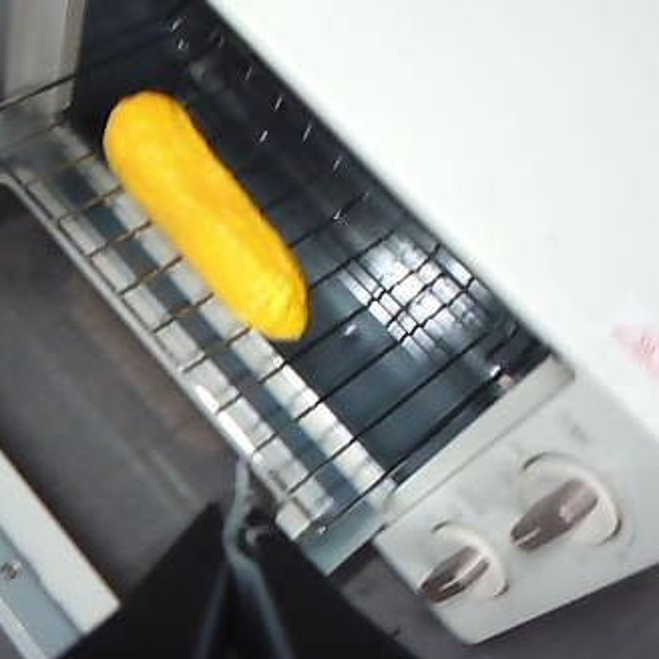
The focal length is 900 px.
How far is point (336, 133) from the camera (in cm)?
30.8
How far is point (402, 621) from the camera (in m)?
0.442
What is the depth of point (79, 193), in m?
0.467
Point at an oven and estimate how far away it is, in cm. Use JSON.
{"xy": [571, 234], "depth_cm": 31.0}
